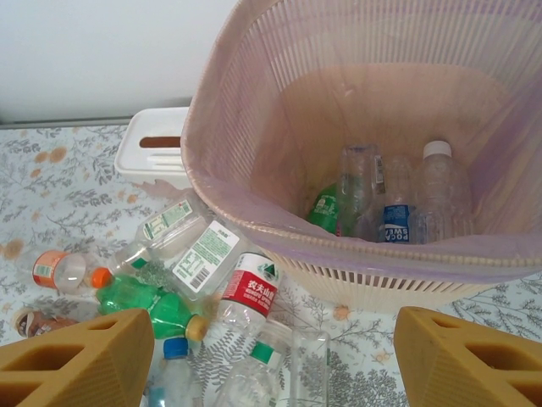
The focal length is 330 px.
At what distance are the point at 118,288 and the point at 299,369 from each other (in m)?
0.265

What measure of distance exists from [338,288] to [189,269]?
9.34 inches

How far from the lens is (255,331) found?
1.341 ft

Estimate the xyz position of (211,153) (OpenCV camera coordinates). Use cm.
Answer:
(-4.1, -3.4, 22.8)

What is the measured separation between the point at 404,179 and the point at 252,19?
0.261 meters

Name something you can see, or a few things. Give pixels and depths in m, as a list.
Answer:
- tall pale pink plastic bin (246, 224): 0.170 m

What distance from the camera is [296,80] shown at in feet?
1.140

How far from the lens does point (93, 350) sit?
0.222 ft

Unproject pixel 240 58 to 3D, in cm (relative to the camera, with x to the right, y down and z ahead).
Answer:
(-2.5, -11.8, 27.1)

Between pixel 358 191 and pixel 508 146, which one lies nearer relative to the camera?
pixel 508 146

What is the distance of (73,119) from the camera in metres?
0.781

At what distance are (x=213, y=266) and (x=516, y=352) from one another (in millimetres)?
408

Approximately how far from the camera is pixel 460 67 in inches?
12.18

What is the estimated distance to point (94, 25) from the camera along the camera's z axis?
0.526 m

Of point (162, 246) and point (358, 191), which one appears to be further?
point (162, 246)

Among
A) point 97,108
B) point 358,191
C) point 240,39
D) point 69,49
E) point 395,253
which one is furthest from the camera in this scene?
point 97,108

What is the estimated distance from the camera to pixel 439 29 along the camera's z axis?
0.289 metres

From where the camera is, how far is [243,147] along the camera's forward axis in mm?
289
